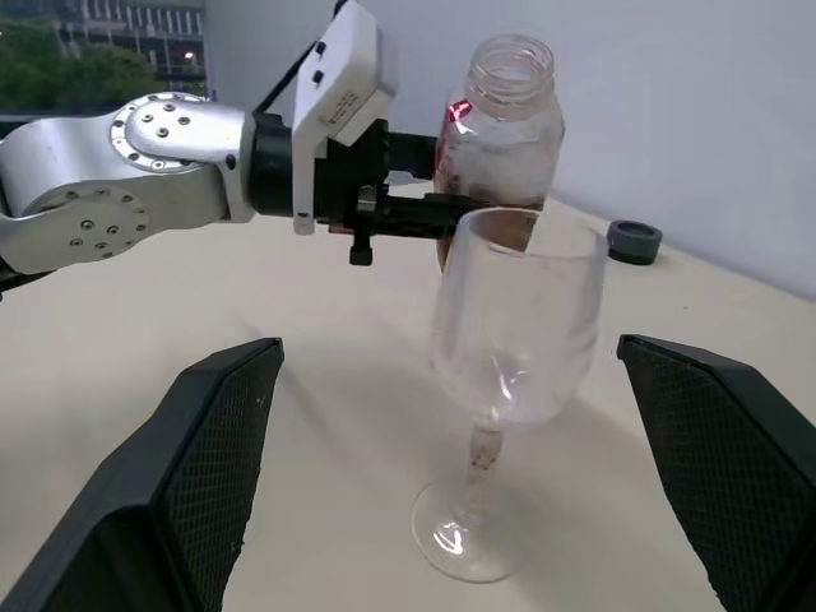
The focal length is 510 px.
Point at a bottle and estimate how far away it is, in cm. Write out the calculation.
Location: (500, 140)
Opposite edges: (447, 106), (564, 134)
Size in pixels = √((564 - 447)² + (134 - 106)²) = 120 px
Real size ≈ 6.0 cm
Distance = focal length × real size / size in pixels = 510 × 6.0 / 120 = 25.5 cm
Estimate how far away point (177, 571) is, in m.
0.06
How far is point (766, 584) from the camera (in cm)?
6.3
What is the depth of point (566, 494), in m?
0.30
